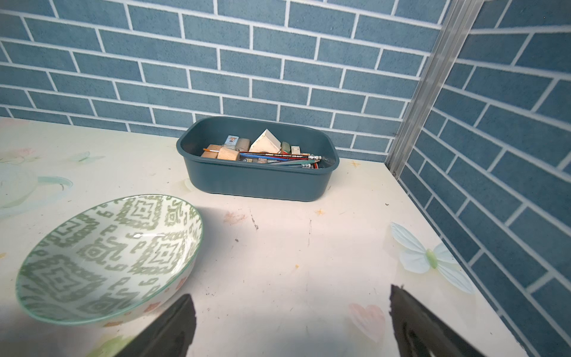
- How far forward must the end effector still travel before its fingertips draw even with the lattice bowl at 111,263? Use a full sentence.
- Projected onto the approach axis, the distance from the fingertips to the lattice bowl at 111,263 comes to 8.0 cm.
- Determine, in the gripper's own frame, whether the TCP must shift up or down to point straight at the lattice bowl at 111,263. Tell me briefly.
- It's down in the gripper's frame.
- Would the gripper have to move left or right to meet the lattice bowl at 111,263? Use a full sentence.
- To bring the tool in line with the lattice bowl at 111,263, nudge it left.
